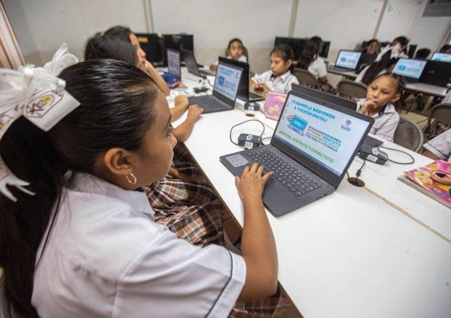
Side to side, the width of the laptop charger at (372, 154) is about 51 millimeters.
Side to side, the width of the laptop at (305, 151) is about 360 millimeters.
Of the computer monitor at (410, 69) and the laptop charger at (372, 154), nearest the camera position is the laptop charger.
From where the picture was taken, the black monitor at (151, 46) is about 2218 millimeters away.
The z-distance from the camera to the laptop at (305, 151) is 771 millimeters.
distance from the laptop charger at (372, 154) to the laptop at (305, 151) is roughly 294 millimeters
